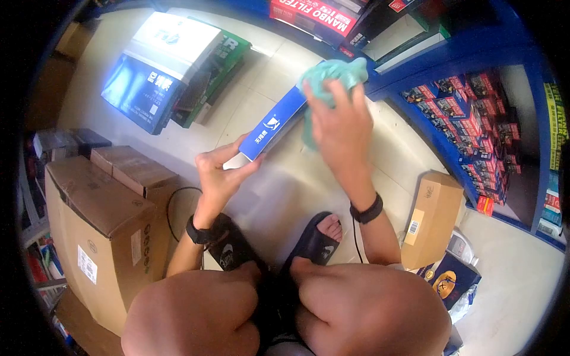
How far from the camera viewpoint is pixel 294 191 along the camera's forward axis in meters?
0.530

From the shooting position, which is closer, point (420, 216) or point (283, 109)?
point (283, 109)

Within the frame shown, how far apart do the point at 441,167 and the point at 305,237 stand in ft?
2.099

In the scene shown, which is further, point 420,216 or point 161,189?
point 420,216

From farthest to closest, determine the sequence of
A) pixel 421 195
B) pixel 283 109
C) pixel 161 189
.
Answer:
pixel 421 195, pixel 161 189, pixel 283 109

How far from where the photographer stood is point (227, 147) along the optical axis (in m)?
0.256

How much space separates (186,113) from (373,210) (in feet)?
1.443

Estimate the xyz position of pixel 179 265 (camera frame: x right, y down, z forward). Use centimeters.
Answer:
(-23.7, 16.4, 29.0)

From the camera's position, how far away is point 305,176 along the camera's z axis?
52.5cm

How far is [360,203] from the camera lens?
28.9 centimetres

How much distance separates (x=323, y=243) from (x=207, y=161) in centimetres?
39.3

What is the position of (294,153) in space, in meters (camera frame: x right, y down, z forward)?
(-0.001, -0.090, 0.507)

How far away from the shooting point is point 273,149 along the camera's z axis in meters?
0.492

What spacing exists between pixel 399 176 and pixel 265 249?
51.7 cm

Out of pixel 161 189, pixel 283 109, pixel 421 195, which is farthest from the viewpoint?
pixel 421 195

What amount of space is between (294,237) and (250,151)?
360 mm

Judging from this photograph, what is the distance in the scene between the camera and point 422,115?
0.432m

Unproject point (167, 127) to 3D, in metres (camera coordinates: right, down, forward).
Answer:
(-0.388, -0.176, 0.437)

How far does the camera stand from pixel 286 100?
0.258m

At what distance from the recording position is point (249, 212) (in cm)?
51.7

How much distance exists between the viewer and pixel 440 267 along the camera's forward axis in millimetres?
592

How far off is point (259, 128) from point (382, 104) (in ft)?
1.503
